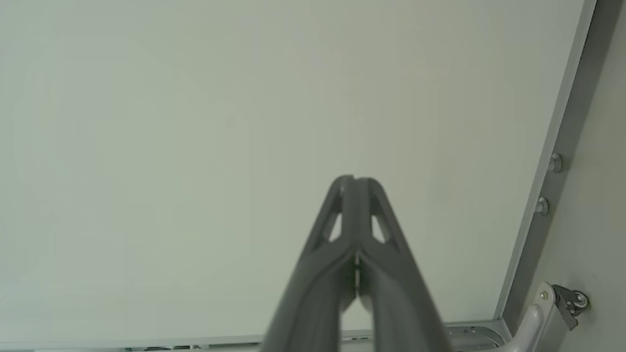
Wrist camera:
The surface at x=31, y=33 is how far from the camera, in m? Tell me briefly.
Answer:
The camera sees the surface at x=31, y=33 at a depth of 0.586m.
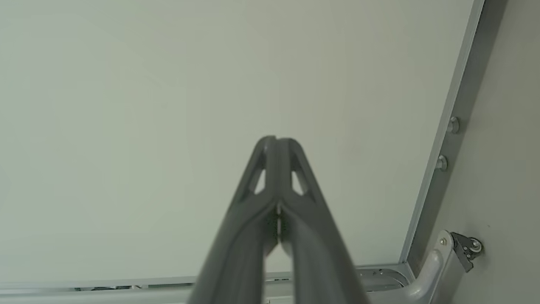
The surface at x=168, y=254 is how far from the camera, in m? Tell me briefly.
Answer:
The camera sees the surface at x=168, y=254 at a depth of 0.873m.
